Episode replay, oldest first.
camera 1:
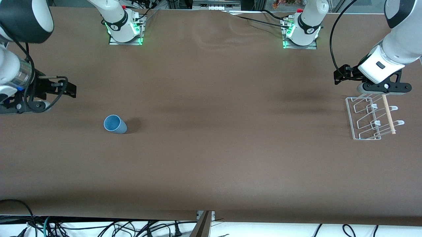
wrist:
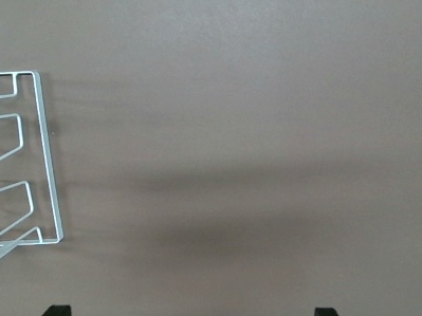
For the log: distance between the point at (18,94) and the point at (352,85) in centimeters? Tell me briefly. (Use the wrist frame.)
It's about 42.2 centimetres.

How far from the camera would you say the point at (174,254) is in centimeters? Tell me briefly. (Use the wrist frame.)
The depth is 56.0 centimetres.

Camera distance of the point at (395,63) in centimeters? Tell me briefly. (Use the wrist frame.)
I'd estimate 49.0 centimetres.

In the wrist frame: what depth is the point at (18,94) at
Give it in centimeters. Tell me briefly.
It's 52.9 centimetres away.

